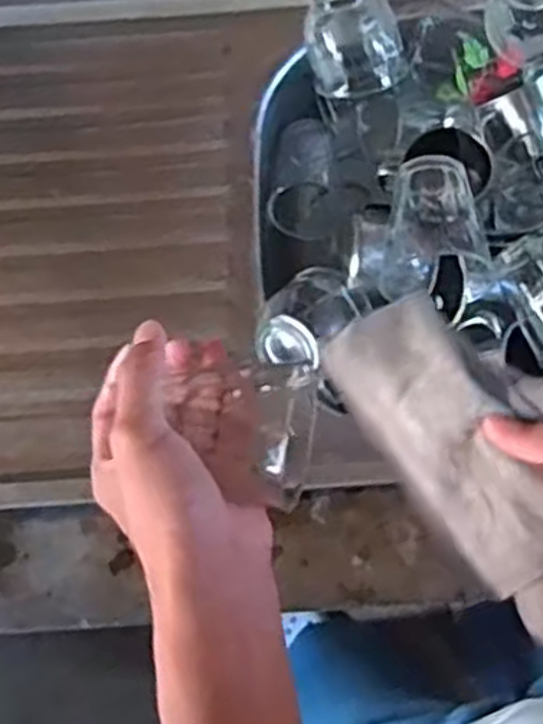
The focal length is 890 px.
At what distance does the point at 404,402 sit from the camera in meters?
0.402

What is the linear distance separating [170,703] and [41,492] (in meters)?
0.277

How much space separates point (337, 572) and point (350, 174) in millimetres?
323

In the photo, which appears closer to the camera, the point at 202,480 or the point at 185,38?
the point at 202,480

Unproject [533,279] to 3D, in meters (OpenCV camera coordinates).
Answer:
(0.192, -0.060, 0.631)

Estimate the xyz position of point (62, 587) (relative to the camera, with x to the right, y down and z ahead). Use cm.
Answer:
(-13.7, 15.3, 62.5)

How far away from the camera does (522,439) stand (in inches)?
14.64

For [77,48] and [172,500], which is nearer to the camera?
[172,500]

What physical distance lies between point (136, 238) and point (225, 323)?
0.094m

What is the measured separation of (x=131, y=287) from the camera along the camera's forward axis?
678 millimetres

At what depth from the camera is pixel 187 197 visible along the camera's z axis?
0.681m

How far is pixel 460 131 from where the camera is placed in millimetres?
658

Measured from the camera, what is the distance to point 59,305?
68.6 centimetres

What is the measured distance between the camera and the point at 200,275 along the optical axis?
2.187ft

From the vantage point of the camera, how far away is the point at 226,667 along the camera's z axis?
0.404 meters

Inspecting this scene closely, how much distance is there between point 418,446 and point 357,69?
0.363 meters

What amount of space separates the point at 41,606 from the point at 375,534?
23.0 centimetres

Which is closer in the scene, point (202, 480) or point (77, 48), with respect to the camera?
point (202, 480)

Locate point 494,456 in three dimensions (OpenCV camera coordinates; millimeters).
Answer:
(101, 43, 391)

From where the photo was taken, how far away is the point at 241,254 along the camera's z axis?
0.666 m

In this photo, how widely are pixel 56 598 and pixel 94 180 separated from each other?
0.306 m
